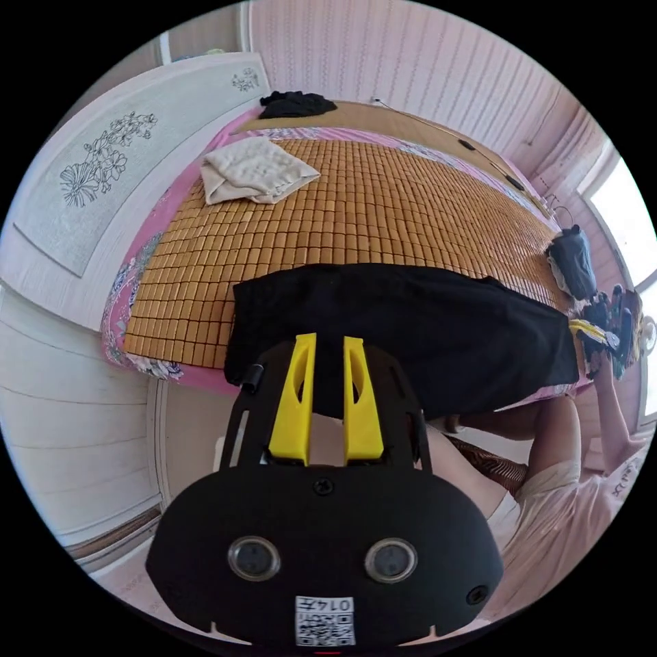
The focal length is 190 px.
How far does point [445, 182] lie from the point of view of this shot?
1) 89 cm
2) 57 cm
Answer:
2) 57 cm
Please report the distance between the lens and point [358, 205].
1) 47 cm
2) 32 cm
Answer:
1) 47 cm
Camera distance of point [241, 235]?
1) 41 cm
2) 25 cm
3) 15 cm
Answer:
1) 41 cm
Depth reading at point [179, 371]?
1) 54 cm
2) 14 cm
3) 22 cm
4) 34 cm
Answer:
4) 34 cm
